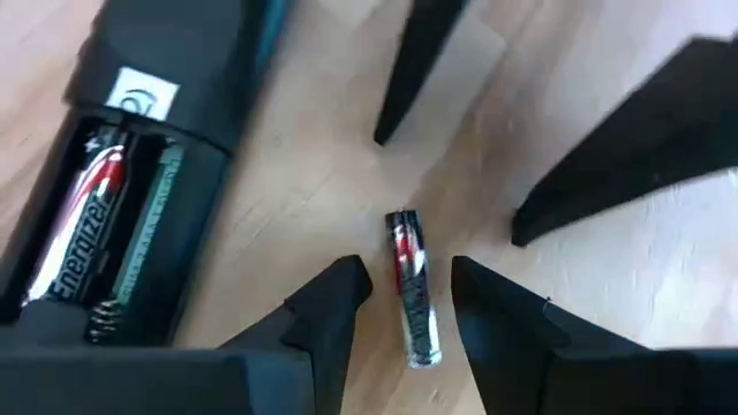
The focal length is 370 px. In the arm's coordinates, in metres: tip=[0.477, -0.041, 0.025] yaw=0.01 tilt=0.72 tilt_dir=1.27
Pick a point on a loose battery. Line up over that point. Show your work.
Loose battery: at (411, 287)
Where the gripper would land: (406, 275)
Gap right in the image ≈ 0.000 m
Gap up in the image ≈ -0.004 m
Image right, in the arm's axes = (cos(yaw), sin(yaw)) = (cos(0.01), sin(0.01)) = (1.000, 0.010)
Image up, in the arm's axes = (-sin(yaw), cos(yaw)) = (-0.010, 1.000)
Move = gap right × image right + gap up × image up = 0.000 × (1.000, 0.010) + (-0.004) × (-0.010, 1.000) = (0.000, -0.004) m
Goal = tip + move = (0.477, -0.041) + (0.000, -0.004) = (0.477, -0.045) m
Distance to move = √(0.000² + (-0.004)²) = 0.004 m
Lined up before moving (within 0.02 m)? 0.004 < 0.02, so yes
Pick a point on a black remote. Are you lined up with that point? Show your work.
Black remote: at (138, 173)
Where the gripper would land: (406, 275)
Gap right in the image ≈ -0.068 m
Gap up in the image ≈ 0.016 m
Image right, in the arm's axes = (cos(yaw), sin(yaw)) = (cos(0.01), sin(0.01)) = (1.000, 0.010)
Image up, in the arm's axes = (-sin(yaw), cos(yaw)) = (-0.010, 1.000)
Move = gap right × image right + gap up × image up = -0.068 × (1.000, 0.010) + 0.016 × (-0.010, 1.000) = (-0.068, 0.015) m
Goal = tip + move = (0.477, -0.041) + (-0.068, 0.015) = (0.409, -0.026) m
Distance to move = √((-0.068)² + 0.015²) = 0.070 m
Lined up (within 0.02 m)? 0.070 ≥ 0.02, so no
